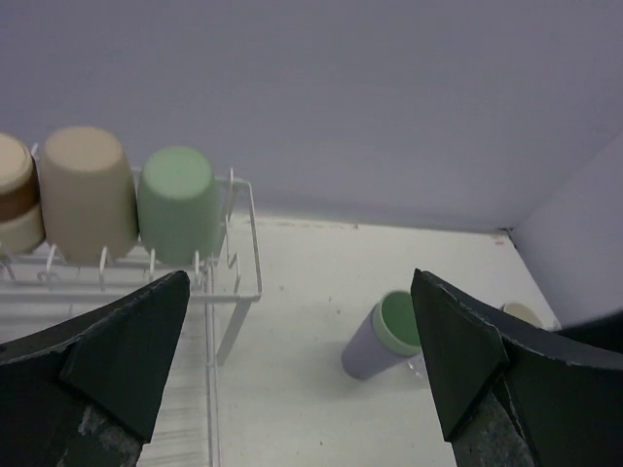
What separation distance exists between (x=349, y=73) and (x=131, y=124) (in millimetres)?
346

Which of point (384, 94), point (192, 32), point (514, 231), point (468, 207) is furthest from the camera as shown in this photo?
point (514, 231)

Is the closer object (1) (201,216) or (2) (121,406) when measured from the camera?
(2) (121,406)

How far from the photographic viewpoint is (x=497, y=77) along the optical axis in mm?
632

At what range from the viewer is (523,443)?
7.4 cm

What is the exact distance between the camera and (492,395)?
0.283 feet

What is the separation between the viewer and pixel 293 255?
2.346 feet

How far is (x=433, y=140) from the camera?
0.72 metres

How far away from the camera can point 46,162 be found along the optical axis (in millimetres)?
271

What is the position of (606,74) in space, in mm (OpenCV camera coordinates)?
(516, -289, 669)

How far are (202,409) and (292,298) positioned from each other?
22.5cm

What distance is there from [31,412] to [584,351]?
10.1 centimetres

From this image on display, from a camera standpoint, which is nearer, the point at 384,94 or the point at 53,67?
the point at 53,67

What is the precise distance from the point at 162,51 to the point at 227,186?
22.3cm

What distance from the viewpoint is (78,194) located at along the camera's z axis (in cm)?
28.0

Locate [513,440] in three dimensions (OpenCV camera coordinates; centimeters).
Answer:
(4.1, 4.2, 7.8)

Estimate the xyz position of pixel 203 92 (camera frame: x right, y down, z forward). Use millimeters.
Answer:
(-170, -214, 563)

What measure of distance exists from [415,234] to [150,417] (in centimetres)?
80.3

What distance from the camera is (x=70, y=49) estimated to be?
482 millimetres

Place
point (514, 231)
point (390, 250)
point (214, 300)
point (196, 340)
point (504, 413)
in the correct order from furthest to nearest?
point (514, 231) > point (390, 250) > point (196, 340) > point (214, 300) > point (504, 413)

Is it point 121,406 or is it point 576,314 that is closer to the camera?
point 121,406

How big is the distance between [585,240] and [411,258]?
411 mm

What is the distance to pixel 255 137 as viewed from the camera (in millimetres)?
644
